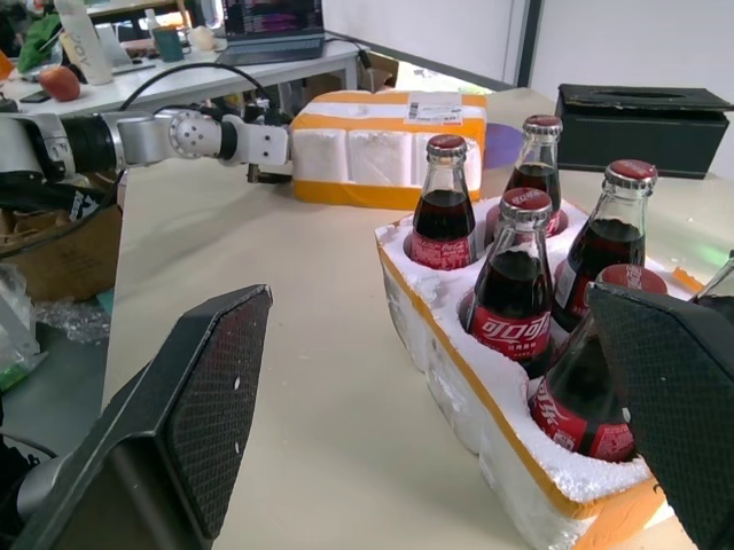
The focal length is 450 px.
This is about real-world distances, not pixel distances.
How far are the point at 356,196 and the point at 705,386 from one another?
53.5cm

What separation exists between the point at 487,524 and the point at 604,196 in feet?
0.694

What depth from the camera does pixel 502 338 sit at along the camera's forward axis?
273mm

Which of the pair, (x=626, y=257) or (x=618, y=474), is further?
(x=626, y=257)

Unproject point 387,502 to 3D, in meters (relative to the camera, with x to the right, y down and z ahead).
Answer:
(0.016, 0.146, 0.288)

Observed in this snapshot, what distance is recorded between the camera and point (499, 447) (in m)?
0.250

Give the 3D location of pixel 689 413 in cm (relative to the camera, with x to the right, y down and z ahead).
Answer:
(5.1, 2.2, 6.9)

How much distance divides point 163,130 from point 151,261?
5.96 inches

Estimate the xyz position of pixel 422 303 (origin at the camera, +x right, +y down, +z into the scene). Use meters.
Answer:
(0.041, 0.019, 0.309)

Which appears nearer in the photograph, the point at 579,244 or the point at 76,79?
the point at 579,244

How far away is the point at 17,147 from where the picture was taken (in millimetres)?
396

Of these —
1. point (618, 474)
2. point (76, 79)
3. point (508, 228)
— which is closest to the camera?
point (618, 474)

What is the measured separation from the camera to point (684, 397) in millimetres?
71

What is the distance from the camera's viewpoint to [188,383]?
0.063 metres

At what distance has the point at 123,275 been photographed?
512 millimetres

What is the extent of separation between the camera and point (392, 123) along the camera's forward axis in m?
0.548

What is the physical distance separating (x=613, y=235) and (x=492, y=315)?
91 mm

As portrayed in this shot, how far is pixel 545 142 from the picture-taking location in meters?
0.333

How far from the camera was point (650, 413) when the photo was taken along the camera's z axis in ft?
0.260

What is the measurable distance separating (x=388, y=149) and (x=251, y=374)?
1.582ft

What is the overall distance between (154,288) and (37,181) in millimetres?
147

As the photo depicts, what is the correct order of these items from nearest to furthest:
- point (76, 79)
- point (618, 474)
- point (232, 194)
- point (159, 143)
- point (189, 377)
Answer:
point (189, 377) → point (618, 474) → point (159, 143) → point (232, 194) → point (76, 79)

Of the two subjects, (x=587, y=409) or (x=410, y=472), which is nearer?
(x=587, y=409)
